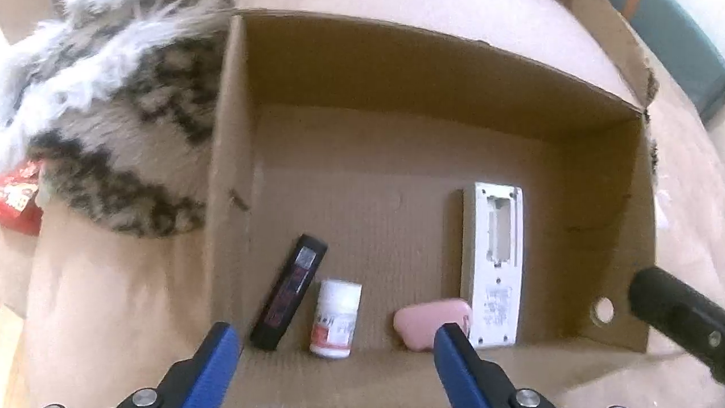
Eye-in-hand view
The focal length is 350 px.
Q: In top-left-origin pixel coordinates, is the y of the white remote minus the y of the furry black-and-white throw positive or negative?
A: positive
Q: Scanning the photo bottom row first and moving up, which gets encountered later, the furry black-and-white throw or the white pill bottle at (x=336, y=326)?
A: the furry black-and-white throw
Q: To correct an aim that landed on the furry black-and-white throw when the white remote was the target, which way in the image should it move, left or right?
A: right
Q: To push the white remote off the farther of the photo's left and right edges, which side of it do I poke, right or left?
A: right
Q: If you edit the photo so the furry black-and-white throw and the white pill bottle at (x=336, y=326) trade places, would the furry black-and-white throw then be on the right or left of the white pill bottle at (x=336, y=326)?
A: right
